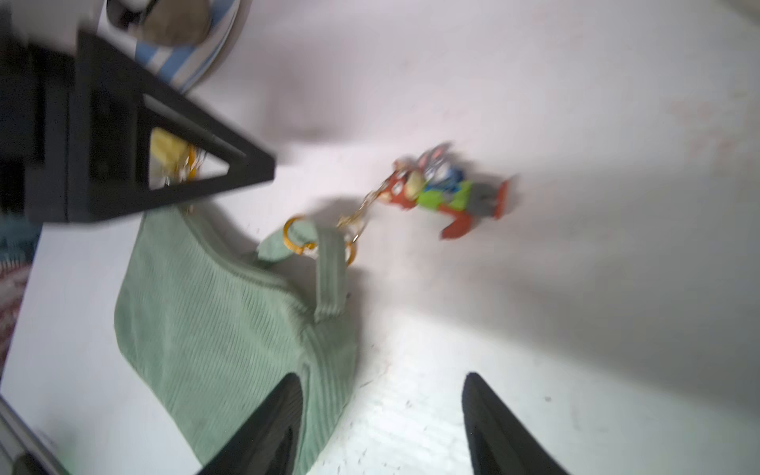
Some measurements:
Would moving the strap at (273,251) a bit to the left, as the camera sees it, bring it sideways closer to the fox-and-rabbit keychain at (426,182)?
no
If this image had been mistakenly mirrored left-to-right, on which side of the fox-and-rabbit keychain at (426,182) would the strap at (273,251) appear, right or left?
right
